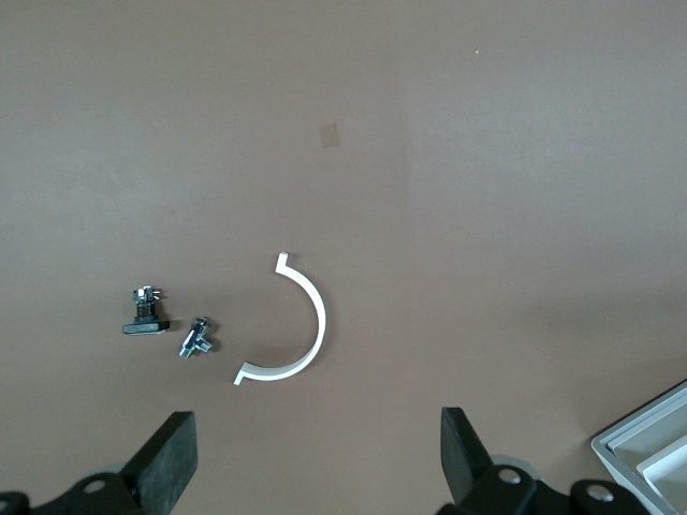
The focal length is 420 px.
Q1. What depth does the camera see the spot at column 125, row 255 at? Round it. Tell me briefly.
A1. Somewhere near 57 cm.

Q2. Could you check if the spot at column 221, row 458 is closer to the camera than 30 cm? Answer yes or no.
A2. no

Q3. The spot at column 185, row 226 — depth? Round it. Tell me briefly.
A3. Depth: 57 cm.

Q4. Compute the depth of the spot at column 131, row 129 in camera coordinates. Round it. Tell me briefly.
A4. Its depth is about 55 cm.

